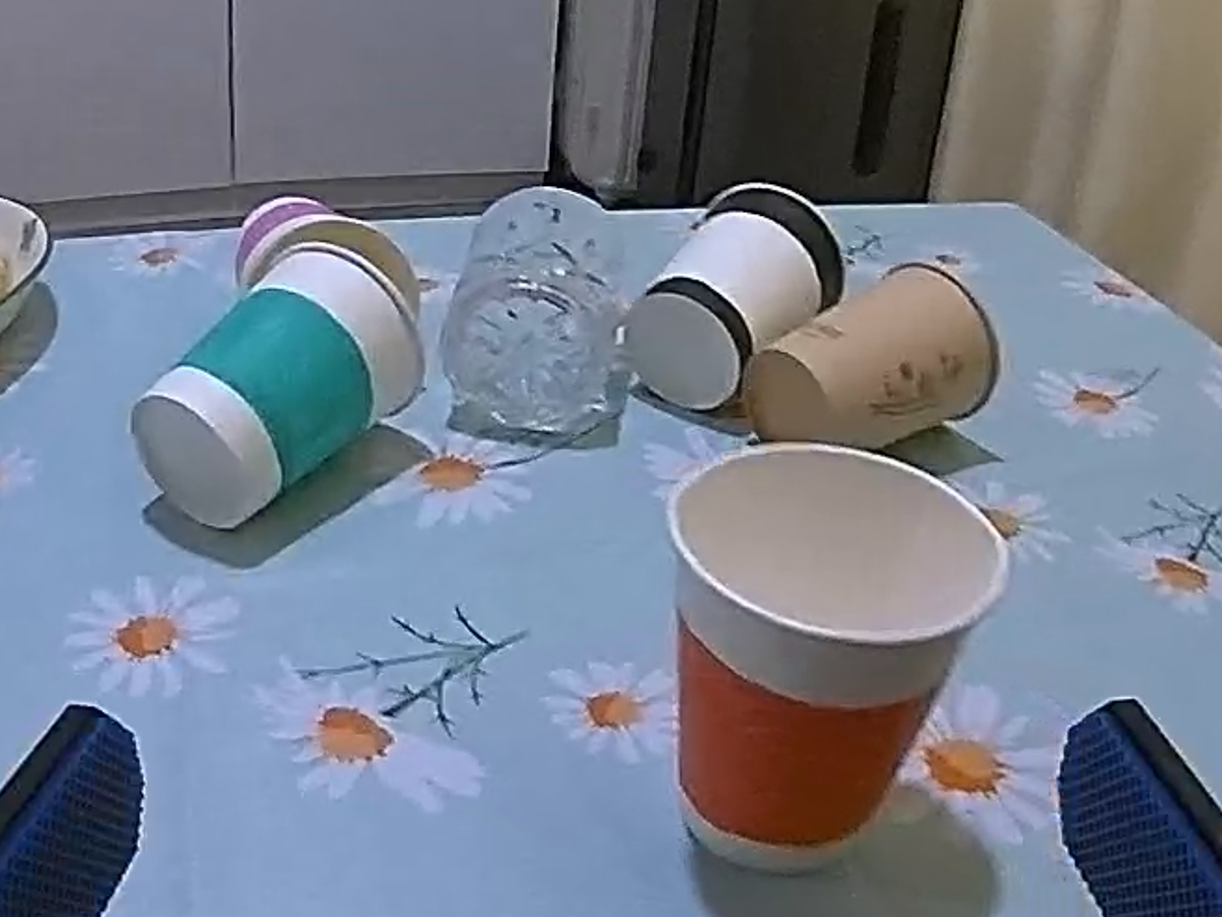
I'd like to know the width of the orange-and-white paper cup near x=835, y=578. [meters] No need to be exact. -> About 0.06 m
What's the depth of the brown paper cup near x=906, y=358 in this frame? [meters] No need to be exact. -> About 0.43 m
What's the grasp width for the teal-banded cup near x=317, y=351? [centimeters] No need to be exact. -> About 6 cm
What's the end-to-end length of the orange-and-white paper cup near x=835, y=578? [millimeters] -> About 99 mm
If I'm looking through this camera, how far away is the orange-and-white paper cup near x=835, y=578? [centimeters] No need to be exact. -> About 28 cm
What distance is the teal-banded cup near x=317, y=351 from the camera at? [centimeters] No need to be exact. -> About 38 cm
